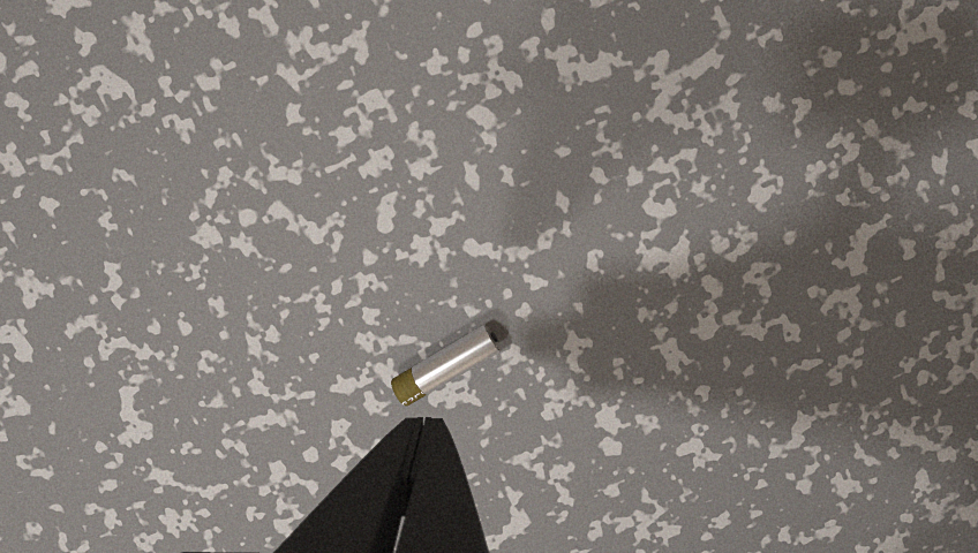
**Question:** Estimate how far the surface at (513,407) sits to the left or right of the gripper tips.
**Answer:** The lateral offset of the surface at (513,407) from the gripper fingertips is 3.2 cm right.

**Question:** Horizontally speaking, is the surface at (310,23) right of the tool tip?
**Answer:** No

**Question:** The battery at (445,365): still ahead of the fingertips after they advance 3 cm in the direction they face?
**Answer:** Yes

